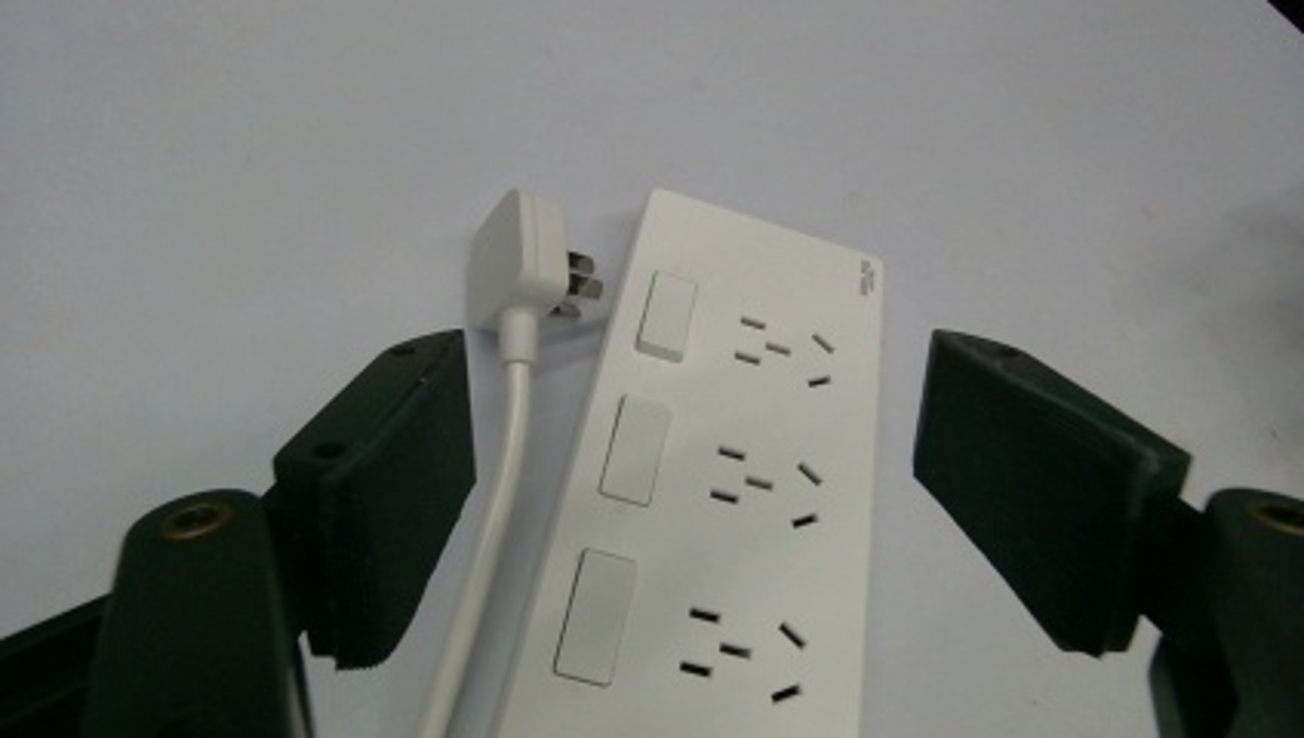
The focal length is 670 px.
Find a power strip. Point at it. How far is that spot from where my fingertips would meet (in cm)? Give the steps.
Where the fingertips would meet: at (711, 381), depth ≈ 11.2 cm
Power strip: at (693, 631), depth ≈ 16.5 cm
Forward = object depth − fingertip depth = 16.5 − 11.2 = 5.3 cm
Right of the fingertips ≈ 0.0 cm
Down from the fingertips ≈ 6.3 cm
Distance = √(forward² + right² + down²) = √(5.3² + 0.0² + 6.3²) = 8.2 cm
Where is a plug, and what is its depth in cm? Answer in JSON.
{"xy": [530, 278], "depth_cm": 18.8}
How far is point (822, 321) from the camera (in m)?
0.21
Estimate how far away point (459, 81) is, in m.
0.26
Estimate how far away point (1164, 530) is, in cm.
7.2
